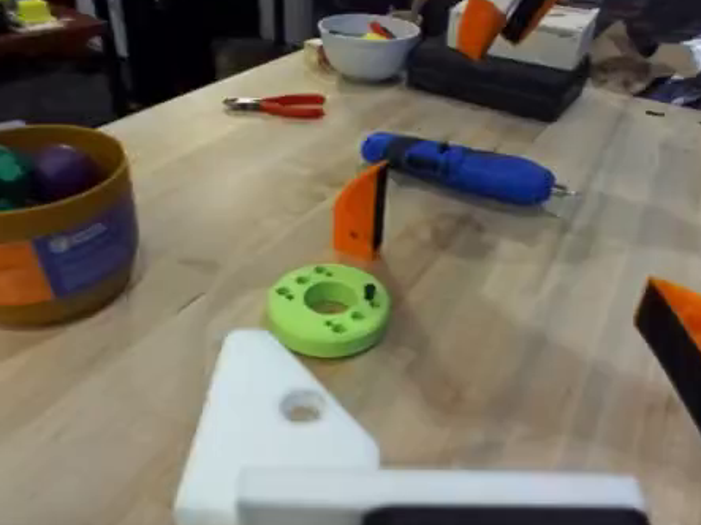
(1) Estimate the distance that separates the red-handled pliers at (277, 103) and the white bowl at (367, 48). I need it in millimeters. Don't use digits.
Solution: one hundred fifty-eight millimetres
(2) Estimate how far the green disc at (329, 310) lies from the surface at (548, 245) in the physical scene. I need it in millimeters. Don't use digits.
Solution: two hundred twenty-five millimetres
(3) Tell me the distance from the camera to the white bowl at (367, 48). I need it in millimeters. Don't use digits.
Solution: eight hundred eighteen millimetres
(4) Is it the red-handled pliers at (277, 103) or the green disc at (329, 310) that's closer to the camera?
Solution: the green disc
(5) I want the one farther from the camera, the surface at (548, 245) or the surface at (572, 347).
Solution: the surface at (548, 245)
